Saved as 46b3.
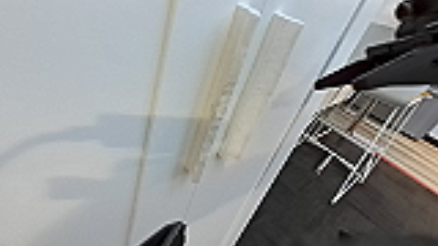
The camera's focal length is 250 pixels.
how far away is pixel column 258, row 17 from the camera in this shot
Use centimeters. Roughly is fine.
Approx. 21 cm.
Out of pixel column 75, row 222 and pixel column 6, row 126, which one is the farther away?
Pixel column 75, row 222.
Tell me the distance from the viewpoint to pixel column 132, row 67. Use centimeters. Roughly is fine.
Approx. 19 cm.
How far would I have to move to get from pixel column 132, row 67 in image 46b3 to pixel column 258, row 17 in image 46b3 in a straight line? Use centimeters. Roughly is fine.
Approx. 11 cm.
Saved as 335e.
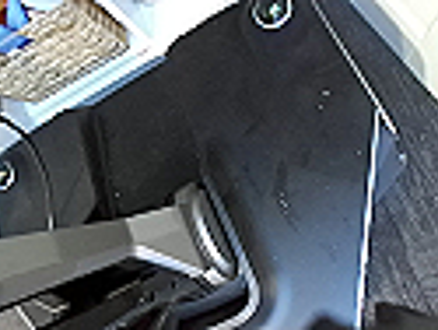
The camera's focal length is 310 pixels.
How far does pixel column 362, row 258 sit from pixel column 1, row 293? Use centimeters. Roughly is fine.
Approx. 34 cm.
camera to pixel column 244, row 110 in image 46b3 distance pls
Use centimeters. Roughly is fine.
Approx. 32 cm.
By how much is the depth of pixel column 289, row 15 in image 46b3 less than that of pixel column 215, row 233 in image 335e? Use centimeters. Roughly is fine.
7 cm.
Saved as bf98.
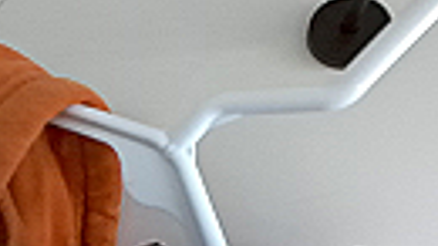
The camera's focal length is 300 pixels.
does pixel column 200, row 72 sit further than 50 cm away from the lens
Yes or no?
No.
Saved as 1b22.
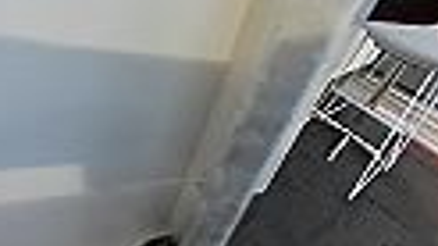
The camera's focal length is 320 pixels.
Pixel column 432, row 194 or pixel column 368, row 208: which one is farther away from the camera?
Pixel column 432, row 194.
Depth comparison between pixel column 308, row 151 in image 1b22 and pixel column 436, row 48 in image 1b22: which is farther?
Pixel column 308, row 151 in image 1b22.
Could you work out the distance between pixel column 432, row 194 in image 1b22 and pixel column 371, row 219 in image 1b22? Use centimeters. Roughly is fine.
Approx. 60 cm.
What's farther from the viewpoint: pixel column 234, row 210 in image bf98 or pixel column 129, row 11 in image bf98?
Pixel column 129, row 11 in image bf98.
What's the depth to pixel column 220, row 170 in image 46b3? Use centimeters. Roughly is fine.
Approx. 43 cm.
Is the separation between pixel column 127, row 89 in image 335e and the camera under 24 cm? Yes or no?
No.
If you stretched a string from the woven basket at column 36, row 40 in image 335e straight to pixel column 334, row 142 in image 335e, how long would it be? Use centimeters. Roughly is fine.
Approx. 58 cm.
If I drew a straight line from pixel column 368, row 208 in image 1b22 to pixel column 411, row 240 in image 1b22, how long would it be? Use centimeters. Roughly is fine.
Approx. 23 cm.
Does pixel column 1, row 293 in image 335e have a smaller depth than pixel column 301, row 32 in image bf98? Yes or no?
Yes.
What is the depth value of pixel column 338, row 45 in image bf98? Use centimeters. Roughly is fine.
Approx. 21 cm.
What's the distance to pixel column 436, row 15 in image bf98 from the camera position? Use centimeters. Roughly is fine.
Approx. 20 cm.
